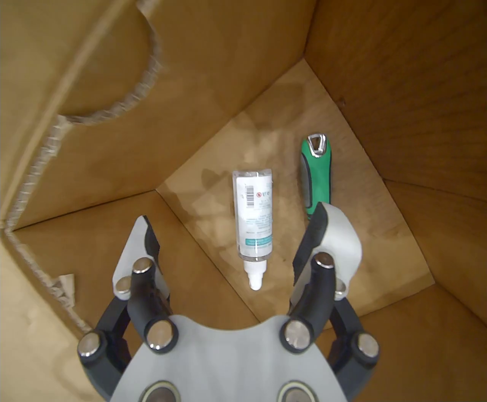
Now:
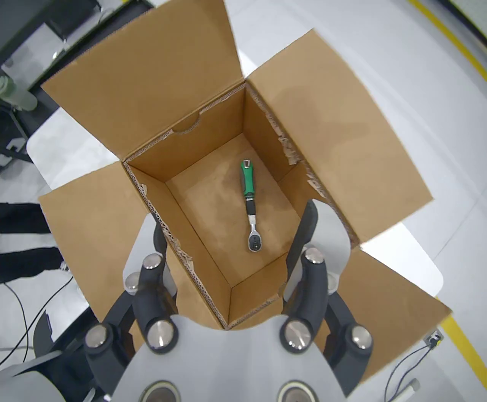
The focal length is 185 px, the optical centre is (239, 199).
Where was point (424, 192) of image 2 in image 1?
out of view
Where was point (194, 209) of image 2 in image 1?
[212, 233]
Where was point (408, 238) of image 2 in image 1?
out of view
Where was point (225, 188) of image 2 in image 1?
hidden
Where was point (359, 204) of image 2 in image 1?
out of view
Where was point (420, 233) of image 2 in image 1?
out of view
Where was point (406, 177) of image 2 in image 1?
out of view
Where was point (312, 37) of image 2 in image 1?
out of view
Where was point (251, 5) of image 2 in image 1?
out of view
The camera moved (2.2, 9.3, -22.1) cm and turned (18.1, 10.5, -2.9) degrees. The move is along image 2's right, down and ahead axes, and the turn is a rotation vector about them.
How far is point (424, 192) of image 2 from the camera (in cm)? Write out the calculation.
Same point in image 1: out of view, so can't triangulate
Estimated depth ≈ 24.9 cm
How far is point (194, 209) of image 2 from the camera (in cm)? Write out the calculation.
Same point in image 1: (212, 233)
Lens distortion: small
With the camera's turn undone = (212, 233) rotated by (-18.1, -10.5, 2.9) degrees = (166, 301)
Shift in y = 301 - 209 = 92 px
Pixels from centre = 301 - 199 = 102 px
Depth = (focal length × move down - pixels from centre × move ahead) / shift = (185 × 9.3 - 102 × (-22.1)) / 92 = (1720.5 - (-2254.2)) / 92 = 3974.7 / 92 = 43.2 cm
